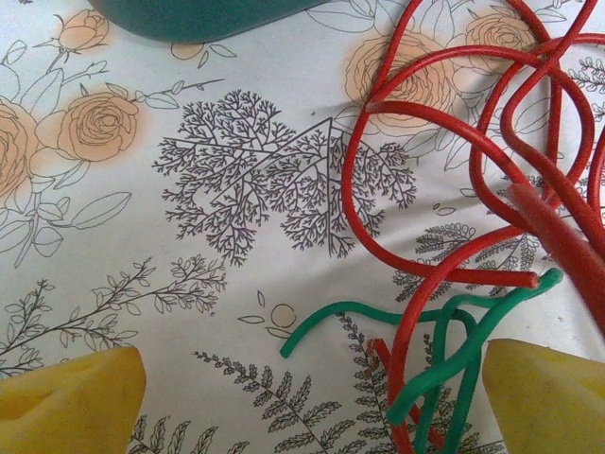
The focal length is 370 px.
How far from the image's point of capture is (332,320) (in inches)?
4.36

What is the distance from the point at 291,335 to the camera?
109 millimetres

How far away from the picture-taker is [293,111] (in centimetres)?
12.7

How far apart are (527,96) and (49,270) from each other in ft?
0.56

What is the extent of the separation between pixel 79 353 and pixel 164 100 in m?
0.09

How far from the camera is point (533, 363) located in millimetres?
75

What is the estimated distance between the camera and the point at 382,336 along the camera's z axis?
11.0cm

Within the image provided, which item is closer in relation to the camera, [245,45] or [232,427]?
[232,427]

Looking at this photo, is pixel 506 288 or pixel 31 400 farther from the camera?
pixel 506 288

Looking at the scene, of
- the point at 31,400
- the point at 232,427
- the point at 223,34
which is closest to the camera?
the point at 31,400

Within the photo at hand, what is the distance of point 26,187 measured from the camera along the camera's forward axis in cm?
12.0

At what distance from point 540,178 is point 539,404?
0.08m

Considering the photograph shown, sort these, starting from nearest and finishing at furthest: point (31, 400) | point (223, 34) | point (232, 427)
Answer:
point (31, 400), point (232, 427), point (223, 34)

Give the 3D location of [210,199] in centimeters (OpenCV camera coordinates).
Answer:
(-3.1, -0.9, 11.9)

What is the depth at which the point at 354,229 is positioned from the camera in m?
0.12

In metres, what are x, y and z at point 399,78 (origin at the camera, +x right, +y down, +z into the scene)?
(0.033, -0.052, 0.127)

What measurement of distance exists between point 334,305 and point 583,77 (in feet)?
0.40

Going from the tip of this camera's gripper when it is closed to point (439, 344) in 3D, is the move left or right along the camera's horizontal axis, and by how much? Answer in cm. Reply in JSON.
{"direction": "right", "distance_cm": 3.7}

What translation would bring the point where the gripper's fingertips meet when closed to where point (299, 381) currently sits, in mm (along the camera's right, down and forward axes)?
(-4, 10, 13)

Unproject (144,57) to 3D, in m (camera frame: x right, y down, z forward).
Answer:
(-0.058, -0.061, 0.131)

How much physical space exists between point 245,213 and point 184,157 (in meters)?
0.03

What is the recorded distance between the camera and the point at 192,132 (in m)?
0.12

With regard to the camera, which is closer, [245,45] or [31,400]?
[31,400]

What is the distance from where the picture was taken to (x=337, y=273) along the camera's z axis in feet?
0.37

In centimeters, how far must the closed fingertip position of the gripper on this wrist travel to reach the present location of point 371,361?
2.3

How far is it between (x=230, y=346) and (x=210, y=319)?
0.01m

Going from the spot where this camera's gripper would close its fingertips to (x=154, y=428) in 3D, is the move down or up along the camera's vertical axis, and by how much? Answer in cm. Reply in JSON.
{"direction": "down", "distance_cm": 2.3}
